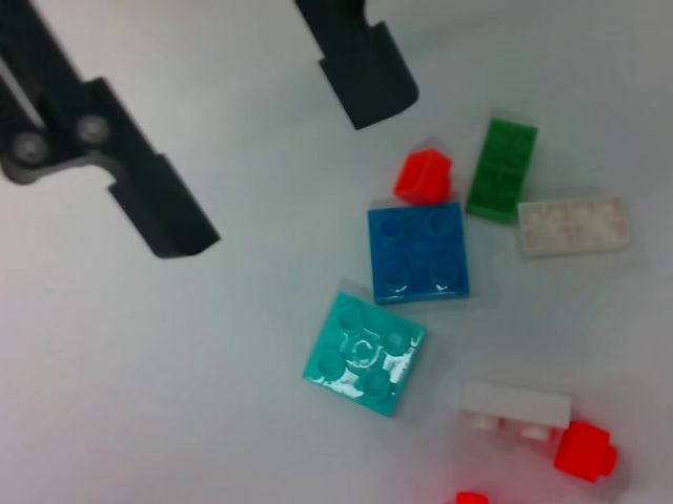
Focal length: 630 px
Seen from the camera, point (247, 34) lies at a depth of 24.4 cm.
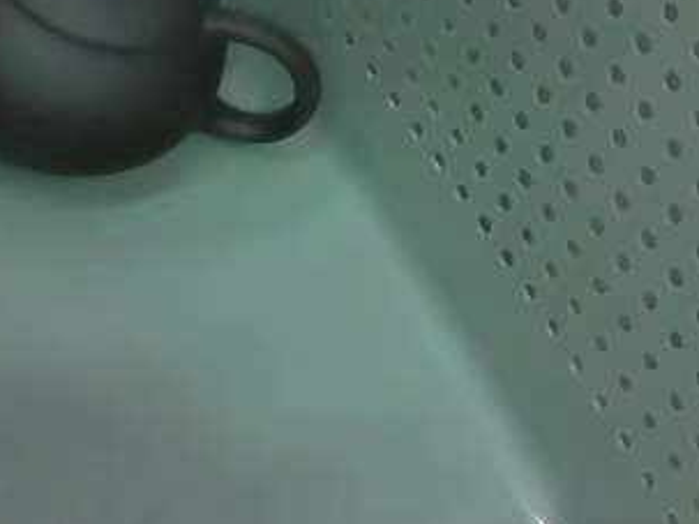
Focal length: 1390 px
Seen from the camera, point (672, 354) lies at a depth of 32.1 cm.
